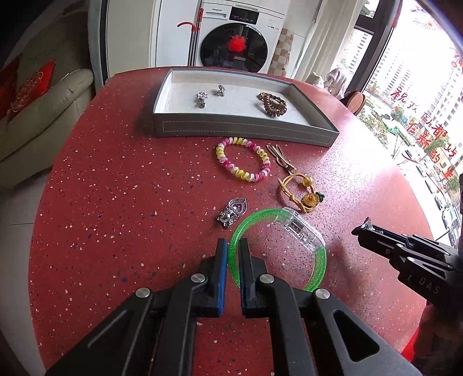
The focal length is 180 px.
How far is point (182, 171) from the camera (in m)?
0.19
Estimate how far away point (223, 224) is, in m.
0.16
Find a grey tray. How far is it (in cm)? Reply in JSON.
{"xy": [246, 130], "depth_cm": 22.6}
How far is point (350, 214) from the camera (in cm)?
20.2
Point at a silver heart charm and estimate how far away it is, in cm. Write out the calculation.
Location: (233, 211)
Opposite edges: (226, 204), (238, 217)
Size in the image = √((238 - 226)² + (217 - 204)²) = 18 px
Real size ≈ 1.6 cm
Distance = focal length · real size / size in the image = 180 · 1.6 / 18 = 16.0 cm
